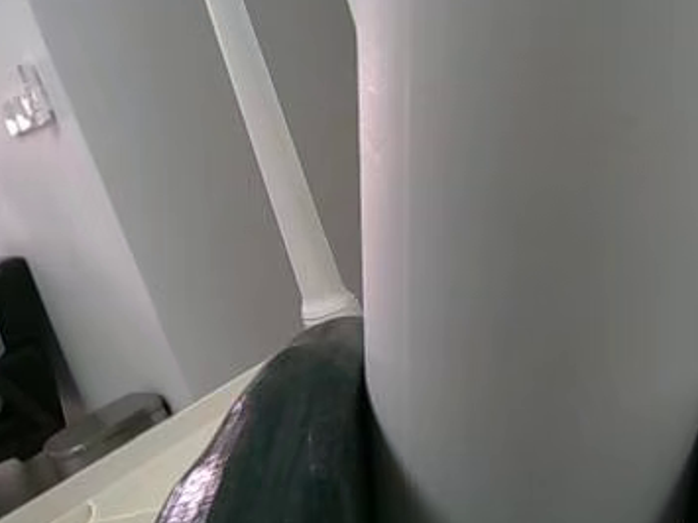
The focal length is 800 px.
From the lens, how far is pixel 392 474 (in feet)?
0.238

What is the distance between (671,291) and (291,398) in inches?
1.30

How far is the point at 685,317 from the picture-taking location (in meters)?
0.062

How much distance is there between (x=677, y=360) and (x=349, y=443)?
0.093ft

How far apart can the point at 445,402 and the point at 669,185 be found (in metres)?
0.025

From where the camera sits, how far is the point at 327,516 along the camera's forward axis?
0.061 metres

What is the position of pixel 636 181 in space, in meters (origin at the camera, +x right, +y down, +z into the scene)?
(0.022, -0.006, 0.058)

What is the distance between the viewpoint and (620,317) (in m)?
0.060

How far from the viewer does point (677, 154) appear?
0.189 ft

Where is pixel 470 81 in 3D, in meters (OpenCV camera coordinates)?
(0.009, -0.013, 0.059)

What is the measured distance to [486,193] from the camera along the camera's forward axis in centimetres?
6.0

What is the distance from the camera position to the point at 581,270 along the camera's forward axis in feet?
0.194

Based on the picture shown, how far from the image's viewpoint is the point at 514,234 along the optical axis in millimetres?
60

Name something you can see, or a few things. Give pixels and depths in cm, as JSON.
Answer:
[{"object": "leg", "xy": [569, 187], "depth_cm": 5.8}]
